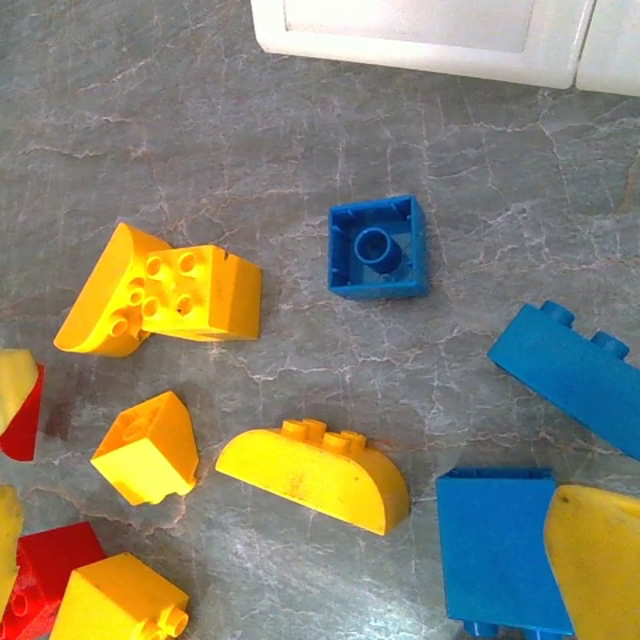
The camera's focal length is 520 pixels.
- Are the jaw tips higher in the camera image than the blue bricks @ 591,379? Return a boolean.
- False.
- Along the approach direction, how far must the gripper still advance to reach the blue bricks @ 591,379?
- I'd say 0.048 m.
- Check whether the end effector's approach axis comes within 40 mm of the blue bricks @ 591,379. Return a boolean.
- false
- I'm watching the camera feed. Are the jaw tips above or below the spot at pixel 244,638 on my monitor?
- The jaw tips appear above the spot at pixel 244,638 in the image.
